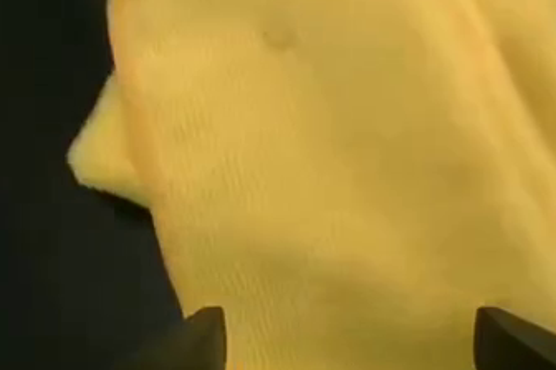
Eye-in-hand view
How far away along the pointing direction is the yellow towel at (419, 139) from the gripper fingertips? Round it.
~4 centimetres

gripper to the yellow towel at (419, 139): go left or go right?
right

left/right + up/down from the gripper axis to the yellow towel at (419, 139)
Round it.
right 2 centimetres, up 3 centimetres

